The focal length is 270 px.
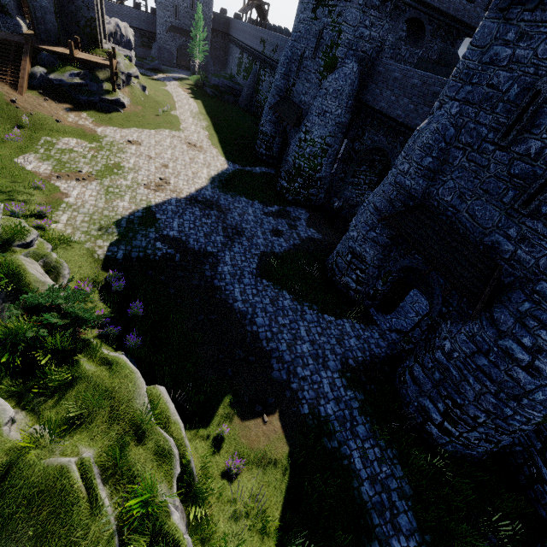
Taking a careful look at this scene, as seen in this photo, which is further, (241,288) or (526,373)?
(241,288)

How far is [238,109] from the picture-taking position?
4291cm

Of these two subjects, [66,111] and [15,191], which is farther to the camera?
[66,111]

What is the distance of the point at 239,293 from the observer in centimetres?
1428

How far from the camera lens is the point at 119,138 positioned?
23.6 meters

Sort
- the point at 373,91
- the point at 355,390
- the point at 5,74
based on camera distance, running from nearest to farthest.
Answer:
1. the point at 355,390
2. the point at 373,91
3. the point at 5,74

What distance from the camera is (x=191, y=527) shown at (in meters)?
6.68

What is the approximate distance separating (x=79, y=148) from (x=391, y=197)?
72.9 ft

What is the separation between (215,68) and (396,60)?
51172mm

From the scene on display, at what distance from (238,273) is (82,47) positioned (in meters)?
31.6

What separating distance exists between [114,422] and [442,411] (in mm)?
11476

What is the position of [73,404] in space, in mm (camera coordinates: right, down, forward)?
(-4997, 3285, 6848)

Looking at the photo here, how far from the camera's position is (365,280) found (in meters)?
15.8

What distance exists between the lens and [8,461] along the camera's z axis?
554cm

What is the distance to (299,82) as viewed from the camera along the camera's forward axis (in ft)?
76.9

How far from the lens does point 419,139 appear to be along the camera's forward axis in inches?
483

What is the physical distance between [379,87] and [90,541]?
976 inches

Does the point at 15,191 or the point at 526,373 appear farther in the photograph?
the point at 15,191

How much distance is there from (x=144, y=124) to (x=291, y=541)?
32.8 m

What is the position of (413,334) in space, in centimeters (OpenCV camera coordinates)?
(669, 293, 1310)

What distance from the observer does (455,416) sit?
10.4 meters

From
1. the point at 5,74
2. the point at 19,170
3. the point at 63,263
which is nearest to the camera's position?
the point at 63,263

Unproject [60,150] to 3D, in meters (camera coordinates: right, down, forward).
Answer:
(-15.24, -8.77, 19.55)
